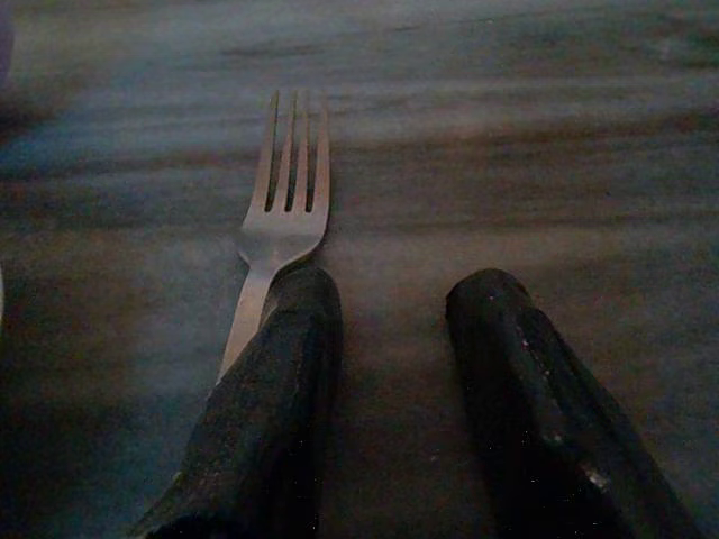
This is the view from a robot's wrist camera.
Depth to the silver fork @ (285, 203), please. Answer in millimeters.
126 millimeters

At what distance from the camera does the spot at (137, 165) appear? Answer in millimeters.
142 millimeters

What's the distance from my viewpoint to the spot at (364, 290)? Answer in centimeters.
11 centimeters

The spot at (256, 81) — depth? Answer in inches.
7 inches

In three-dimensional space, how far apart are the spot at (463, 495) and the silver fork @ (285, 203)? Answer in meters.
0.08 meters

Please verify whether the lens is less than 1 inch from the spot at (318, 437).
no

